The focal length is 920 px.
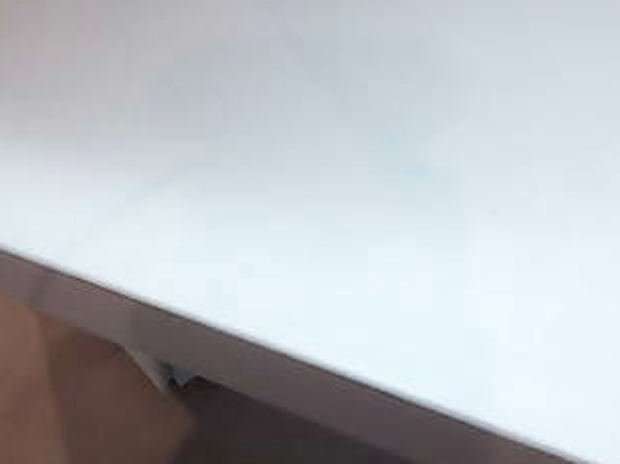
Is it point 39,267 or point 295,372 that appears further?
point 39,267

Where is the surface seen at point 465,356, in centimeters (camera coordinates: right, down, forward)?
(3.3, 2.6, 19.7)

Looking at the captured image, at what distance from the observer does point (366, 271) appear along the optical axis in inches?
8.44

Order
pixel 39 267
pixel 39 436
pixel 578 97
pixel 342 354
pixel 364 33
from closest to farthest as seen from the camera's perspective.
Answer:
1. pixel 342 354
2. pixel 39 267
3. pixel 578 97
4. pixel 364 33
5. pixel 39 436

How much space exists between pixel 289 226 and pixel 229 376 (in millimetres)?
40

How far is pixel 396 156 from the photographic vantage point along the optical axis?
0.240 metres

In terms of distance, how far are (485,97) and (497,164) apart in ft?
0.085

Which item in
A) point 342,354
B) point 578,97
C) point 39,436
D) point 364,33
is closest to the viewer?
point 342,354

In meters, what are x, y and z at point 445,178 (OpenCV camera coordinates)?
(0.033, -0.013, 0.233)

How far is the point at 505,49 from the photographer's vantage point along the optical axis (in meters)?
0.265

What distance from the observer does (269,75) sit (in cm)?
26.6

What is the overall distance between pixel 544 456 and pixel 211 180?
0.107m

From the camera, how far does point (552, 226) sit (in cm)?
22.0

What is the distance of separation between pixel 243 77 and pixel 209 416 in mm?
874

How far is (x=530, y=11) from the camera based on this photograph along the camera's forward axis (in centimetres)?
27.6

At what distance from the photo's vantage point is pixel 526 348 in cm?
19.8

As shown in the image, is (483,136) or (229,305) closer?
(229,305)

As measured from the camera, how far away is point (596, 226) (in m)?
0.219

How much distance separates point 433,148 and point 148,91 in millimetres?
84

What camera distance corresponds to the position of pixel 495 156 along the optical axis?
0.237 meters

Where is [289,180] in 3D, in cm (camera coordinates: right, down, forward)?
(-0.5, -1.3, 23.6)

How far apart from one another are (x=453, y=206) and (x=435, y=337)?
0.129 ft

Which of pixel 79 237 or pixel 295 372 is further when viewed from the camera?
pixel 79 237
